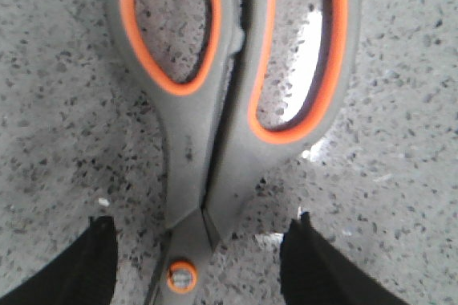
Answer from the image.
jaws-to-scissors translation: Right by 0.007m, then up by 0.022m, then forward by 0.022m.
